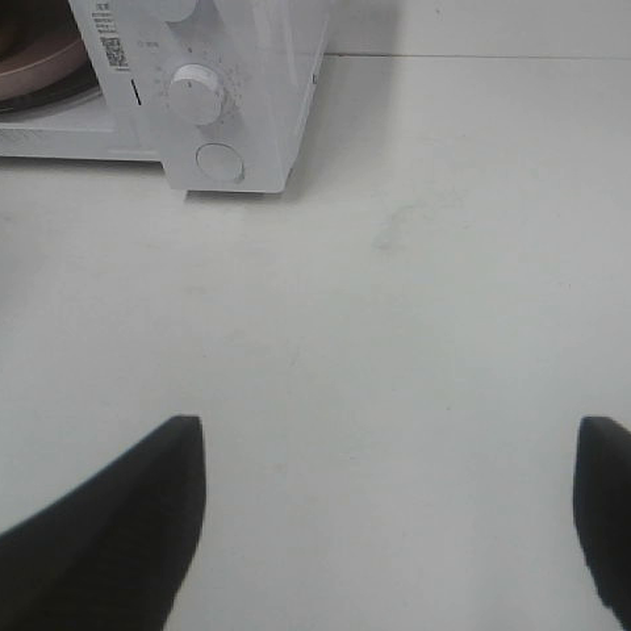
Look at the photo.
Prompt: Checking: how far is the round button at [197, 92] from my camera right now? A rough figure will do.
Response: 44 cm.

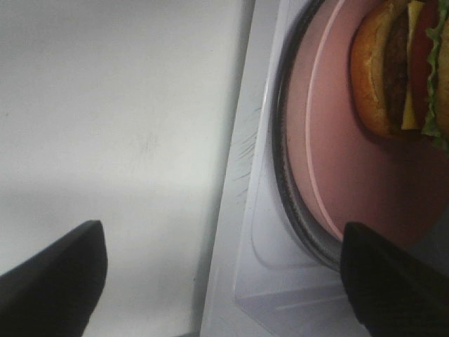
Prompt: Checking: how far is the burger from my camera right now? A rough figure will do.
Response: 22 cm.

